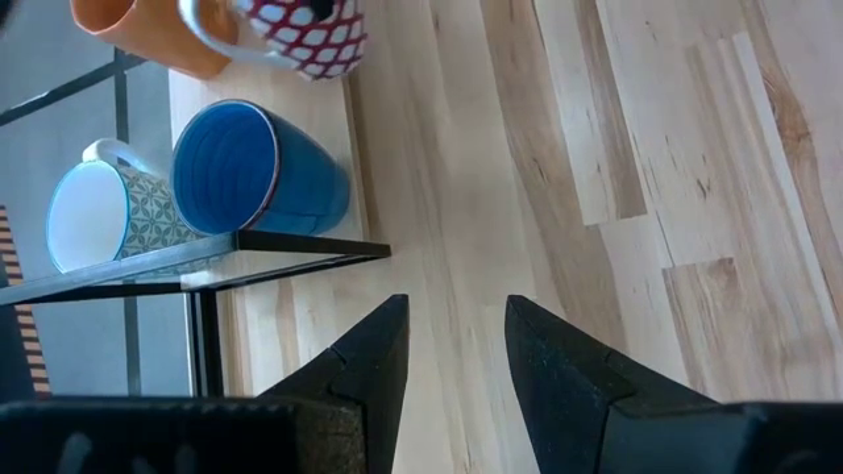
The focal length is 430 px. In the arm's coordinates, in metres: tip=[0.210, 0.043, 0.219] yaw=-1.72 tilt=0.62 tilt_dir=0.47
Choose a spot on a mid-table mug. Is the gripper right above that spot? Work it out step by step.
Mid-table mug: pixel (311, 30)
Spot straight below the gripper: (557, 307)
Error right in the image ≈ -0.137 m
Error up in the image ≈ 0.182 m
Image right, in the arm's axes = (cos(yaw), sin(yaw)) = (cos(-1.72), sin(-1.72)) = (-0.149, -0.989)
Image up, in the arm's axes = (-sin(yaw), cos(yaw)) = (0.989, -0.149)
Move = error right * image right + error up * image up = -0.137 * (-0.149, -0.989) + 0.182 * (0.989, -0.149) = (0.200, 0.108) m
Goal = tip + move = (0.210, 0.043) + (0.200, 0.108) = (0.410, 0.151) m
Distance to move = sqrt(0.200^2 + 0.108^2) = 0.227 m
Lined up (within 0.02 m)? 0.227 >= 0.02, so no
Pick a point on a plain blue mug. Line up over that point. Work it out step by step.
Plain blue mug: pixel (258, 179)
Spot straight below the gripper: (557, 307)
Error right in the image ≈ -0.199 m
Error up in the image ≈ 0.093 m
Image right, in the arm's axes = (cos(yaw), sin(yaw)) = (cos(-1.72), sin(-1.72)) = (-0.149, -0.989)
Image up, in the arm's axes = (-sin(yaw), cos(yaw)) = (0.989, -0.149)
Move = error right * image right + error up * image up = -0.199 * (-0.149, -0.989) + 0.093 * (0.989, -0.149) = (0.122, 0.183) m
Goal = tip + move = (0.210, 0.043) + (0.122, 0.183) = (0.332, 0.226) m
Distance to move = sqrt(0.122^2 + 0.183^2) = 0.220 m
Lined up to begin with (within 0.02 m)? 0.220 >= 0.02, so no
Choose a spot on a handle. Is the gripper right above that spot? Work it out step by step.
Handle: pixel (107, 149)
Spot straight below the gripper: (557, 307)
Error right in the image ≈ -0.305 m
Error up in the image ≈ 0.116 m
Image right, in the arm's axes = (cos(yaw), sin(yaw)) = (cos(-1.72), sin(-1.72)) = (-0.149, -0.989)
Image up, in the arm's axes = (-sin(yaw), cos(yaw)) = (0.989, -0.149)
Move = error right * image right + error up * image up = -0.305 * (-0.149, -0.989) + 0.116 * (0.989, -0.149) = (0.160, 0.284) m
Goal = tip + move = (0.210, 0.043) + (0.160, 0.284) = (0.370, 0.327) m
Distance to move = sqrt(0.160^2 + 0.284^2) = 0.326 m
Lined up (within 0.02 m)? 0.326 >= 0.02, so no
